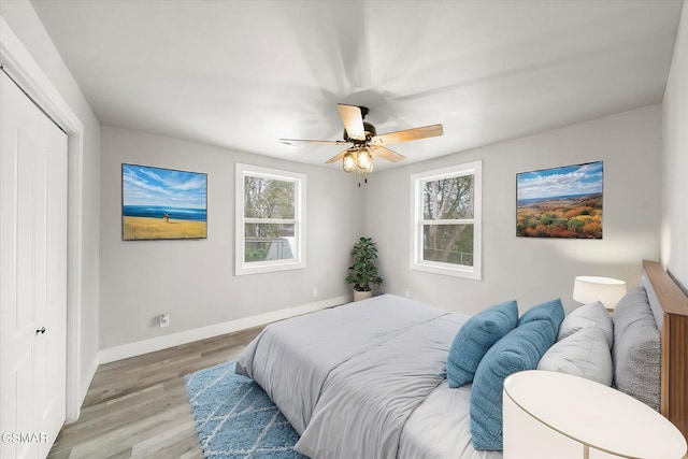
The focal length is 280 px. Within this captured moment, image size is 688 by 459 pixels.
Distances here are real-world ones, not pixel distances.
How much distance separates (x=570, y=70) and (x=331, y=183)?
3.43 metres

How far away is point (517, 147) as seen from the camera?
3.27 m

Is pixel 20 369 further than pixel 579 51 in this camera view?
No

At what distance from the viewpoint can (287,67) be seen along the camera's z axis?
185 centimetres

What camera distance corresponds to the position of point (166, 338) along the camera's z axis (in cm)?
325

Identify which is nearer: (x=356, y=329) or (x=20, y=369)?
(x=20, y=369)

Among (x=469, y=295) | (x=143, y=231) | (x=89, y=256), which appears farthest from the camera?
(x=469, y=295)

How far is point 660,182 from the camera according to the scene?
2.41 meters

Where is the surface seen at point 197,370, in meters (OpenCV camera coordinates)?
(-1.46, 1.40, 2.74)

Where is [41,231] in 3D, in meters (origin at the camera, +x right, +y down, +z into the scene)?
(-1.76, 0.01, 1.60)

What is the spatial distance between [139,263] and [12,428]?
2.01 metres

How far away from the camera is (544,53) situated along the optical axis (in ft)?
5.65

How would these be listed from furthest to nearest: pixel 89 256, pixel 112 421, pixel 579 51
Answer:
pixel 89 256
pixel 112 421
pixel 579 51

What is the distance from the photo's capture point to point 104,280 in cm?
288

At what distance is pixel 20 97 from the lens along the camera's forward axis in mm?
1348

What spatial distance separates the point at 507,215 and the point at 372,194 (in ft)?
7.68

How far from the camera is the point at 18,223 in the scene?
1.37m

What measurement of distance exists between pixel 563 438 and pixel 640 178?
3.05m

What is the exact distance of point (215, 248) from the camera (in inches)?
143

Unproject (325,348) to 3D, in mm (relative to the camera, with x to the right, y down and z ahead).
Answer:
(-132, 835, 1926)

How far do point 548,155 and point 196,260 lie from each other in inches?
170

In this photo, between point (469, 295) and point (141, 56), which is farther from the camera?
point (469, 295)

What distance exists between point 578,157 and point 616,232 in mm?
820
